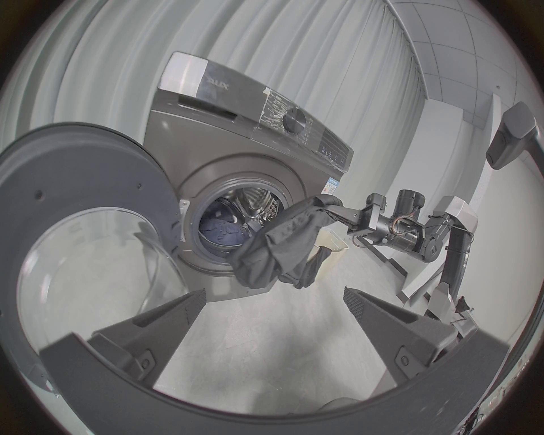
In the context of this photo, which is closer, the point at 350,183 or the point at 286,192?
the point at 286,192

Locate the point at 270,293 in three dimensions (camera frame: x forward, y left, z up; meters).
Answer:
(0.823, 0.006, -0.459)

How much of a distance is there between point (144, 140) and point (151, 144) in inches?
0.67

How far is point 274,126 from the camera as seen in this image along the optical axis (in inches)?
11.77

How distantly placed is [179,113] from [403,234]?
1.628 ft

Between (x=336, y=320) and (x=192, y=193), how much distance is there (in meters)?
1.072

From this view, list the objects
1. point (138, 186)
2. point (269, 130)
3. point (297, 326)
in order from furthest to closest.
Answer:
point (297, 326)
point (269, 130)
point (138, 186)

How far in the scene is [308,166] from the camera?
1.363 feet

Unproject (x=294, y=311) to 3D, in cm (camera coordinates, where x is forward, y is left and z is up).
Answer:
(76.7, -13.3, -55.7)

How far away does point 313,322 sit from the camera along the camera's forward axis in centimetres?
73.7

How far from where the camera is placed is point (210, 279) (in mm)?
517

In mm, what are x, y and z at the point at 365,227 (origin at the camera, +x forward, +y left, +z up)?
(227, -161, -19)

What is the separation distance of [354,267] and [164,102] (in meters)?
1.919

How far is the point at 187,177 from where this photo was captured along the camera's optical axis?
0.982ft

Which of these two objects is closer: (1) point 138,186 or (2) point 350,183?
(1) point 138,186

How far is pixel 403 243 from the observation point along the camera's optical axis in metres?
0.238

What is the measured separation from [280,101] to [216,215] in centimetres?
63.6

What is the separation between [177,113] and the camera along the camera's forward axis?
0.213 m

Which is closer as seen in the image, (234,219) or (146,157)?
(146,157)

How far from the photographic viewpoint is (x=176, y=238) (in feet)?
1.012

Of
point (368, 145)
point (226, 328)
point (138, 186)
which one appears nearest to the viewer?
point (138, 186)

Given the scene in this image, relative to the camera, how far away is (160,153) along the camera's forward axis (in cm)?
24.1

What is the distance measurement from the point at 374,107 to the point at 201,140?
4.805ft
